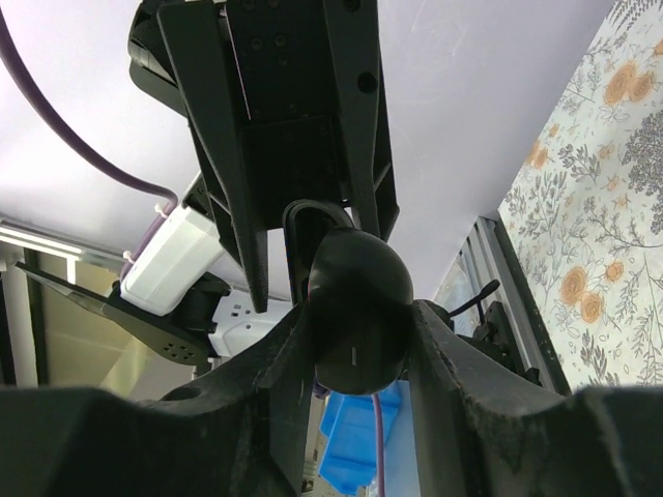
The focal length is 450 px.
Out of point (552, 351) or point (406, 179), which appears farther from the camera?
point (406, 179)

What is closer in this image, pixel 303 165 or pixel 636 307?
pixel 303 165

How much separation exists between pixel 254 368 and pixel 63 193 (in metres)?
0.857

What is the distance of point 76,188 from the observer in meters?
0.802

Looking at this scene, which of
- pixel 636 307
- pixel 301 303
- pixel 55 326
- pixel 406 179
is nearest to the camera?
pixel 301 303

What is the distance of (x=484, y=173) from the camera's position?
27.53 inches

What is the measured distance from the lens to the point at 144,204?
2.643 ft

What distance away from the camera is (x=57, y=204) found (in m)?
0.824

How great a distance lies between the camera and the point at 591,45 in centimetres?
53.4

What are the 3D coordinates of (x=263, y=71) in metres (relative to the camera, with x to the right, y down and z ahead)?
(-0.028, -0.075, 0.193)

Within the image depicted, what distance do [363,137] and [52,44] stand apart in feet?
2.250

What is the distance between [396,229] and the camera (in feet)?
2.556

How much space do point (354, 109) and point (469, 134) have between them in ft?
1.801

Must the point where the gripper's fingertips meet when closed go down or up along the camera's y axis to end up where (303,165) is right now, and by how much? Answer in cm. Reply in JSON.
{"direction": "up", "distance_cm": 5.8}

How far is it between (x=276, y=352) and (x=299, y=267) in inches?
2.37

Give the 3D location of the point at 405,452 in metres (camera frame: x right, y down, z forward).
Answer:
(0.123, 0.340, 0.730)

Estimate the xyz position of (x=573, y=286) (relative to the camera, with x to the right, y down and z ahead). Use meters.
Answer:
(0.241, 0.038, 0.429)

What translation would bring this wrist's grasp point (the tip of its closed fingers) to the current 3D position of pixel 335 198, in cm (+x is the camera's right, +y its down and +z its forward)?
(-0.8, -4.4, 6.6)

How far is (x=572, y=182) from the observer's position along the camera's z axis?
1.589 feet

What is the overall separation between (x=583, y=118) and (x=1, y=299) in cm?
347.2

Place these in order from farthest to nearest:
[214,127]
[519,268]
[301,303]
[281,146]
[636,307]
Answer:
[519,268]
[636,307]
[281,146]
[214,127]
[301,303]

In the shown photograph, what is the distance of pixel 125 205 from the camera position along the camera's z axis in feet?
2.657

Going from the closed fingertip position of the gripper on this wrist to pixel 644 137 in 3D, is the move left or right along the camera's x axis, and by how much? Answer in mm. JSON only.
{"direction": "right", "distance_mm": 276}

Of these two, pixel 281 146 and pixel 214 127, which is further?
pixel 281 146

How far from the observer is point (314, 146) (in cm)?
20.6

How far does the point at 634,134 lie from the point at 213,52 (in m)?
0.404

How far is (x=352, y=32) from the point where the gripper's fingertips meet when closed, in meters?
0.108
